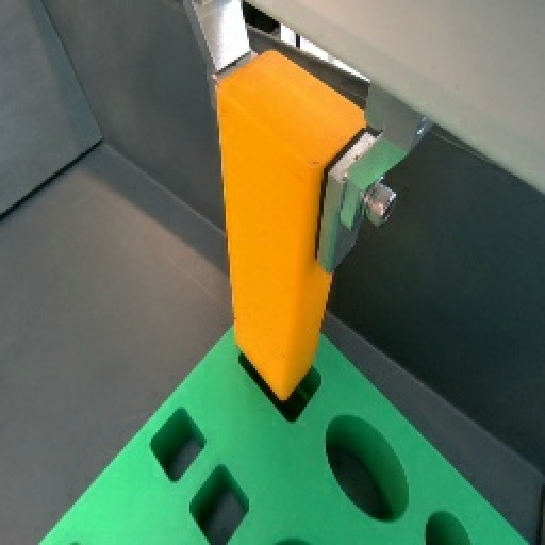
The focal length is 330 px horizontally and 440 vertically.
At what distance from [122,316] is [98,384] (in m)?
0.051

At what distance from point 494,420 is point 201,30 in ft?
0.946

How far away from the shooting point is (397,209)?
0.811 feet

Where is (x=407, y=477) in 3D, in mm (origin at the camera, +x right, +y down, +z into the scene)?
(86, 93, 199)

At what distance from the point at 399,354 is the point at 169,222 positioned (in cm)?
25.1

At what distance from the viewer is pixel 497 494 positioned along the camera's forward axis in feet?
0.797

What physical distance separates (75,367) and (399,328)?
0.273 metres

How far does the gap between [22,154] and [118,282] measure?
0.561ft

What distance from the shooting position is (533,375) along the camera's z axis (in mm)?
231

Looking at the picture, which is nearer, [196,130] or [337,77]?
[337,77]

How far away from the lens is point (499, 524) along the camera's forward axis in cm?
18.9

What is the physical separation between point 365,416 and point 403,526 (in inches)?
1.97

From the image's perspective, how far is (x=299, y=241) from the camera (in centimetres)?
13.0

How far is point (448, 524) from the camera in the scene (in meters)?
0.196

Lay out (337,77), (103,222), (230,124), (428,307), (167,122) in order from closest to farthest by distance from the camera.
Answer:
(230,124) → (337,77) → (428,307) → (167,122) → (103,222)

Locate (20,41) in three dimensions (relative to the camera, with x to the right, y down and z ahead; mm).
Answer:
(-275, -193, 368)

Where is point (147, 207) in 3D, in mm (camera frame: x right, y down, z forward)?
(-132, -54, 371)

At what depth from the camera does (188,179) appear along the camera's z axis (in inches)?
13.90

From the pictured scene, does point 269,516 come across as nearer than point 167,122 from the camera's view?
Yes

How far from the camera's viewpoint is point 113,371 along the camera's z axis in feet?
0.911

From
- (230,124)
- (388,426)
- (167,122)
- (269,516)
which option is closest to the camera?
(230,124)

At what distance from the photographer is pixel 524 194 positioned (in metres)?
0.200

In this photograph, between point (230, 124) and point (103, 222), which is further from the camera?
point (103, 222)
